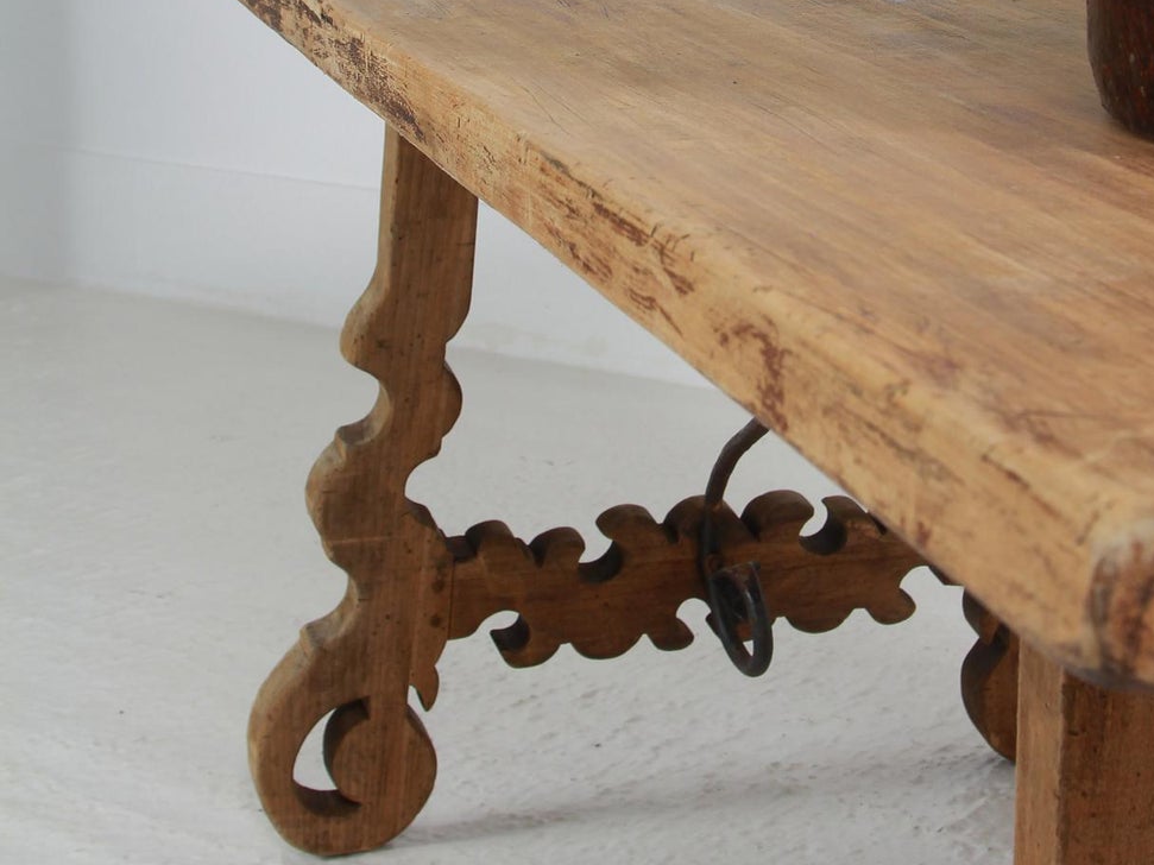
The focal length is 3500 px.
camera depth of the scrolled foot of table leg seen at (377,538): 2.092 meters
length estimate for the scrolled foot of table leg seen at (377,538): 0.420 meters
